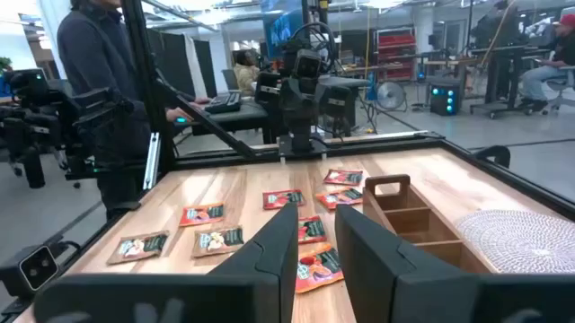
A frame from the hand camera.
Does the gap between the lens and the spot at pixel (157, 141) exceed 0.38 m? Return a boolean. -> True
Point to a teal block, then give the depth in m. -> I can't answer that: there isn't a teal block in the photo.
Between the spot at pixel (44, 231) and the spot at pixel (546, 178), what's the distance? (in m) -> Best guess: 4.1 m.
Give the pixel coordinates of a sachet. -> (315, 267)
